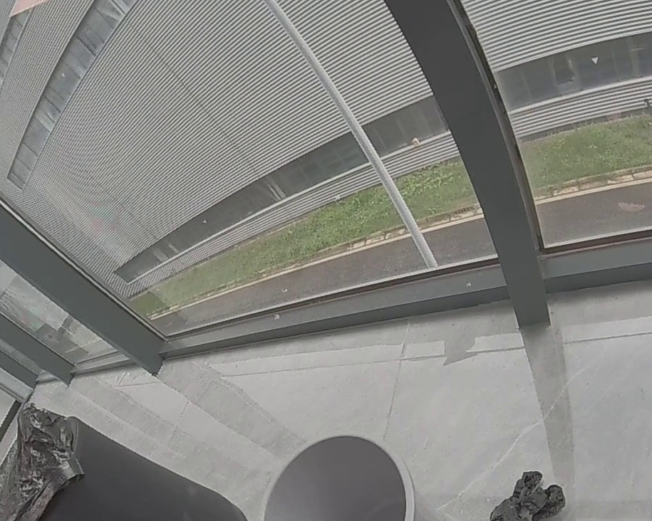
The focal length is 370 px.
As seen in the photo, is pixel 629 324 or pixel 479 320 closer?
pixel 629 324

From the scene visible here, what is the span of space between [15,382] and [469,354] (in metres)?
4.116

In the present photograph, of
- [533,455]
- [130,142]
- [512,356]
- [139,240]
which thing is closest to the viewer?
[533,455]

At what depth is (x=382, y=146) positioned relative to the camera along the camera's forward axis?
0.713 metres

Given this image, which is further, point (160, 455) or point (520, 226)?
point (160, 455)

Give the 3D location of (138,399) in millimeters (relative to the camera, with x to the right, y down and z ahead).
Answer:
(-824, 573, 1405)

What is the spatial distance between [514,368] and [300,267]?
593mm

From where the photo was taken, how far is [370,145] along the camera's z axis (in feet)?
2.348

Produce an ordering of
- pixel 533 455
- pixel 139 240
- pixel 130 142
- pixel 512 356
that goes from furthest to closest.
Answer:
pixel 139 240 → pixel 130 142 → pixel 512 356 → pixel 533 455

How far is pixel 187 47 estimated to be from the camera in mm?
664

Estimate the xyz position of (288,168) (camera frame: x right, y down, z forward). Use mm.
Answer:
(-78, -199, 802)

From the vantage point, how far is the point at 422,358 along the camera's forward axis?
30.58 inches

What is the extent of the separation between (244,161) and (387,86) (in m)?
0.347

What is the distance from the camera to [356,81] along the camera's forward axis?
0.637 m

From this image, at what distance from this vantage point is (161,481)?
0.531 m

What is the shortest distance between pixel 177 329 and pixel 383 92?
1217mm

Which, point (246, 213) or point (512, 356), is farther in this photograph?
point (246, 213)

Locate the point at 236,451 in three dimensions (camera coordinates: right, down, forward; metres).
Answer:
(-0.239, 0.497, 0.865)

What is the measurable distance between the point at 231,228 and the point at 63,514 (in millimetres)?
754

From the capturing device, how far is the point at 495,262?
2.619 feet

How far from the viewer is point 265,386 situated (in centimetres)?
99.9

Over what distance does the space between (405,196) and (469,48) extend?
0.375 m

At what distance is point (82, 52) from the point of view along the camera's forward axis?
699mm
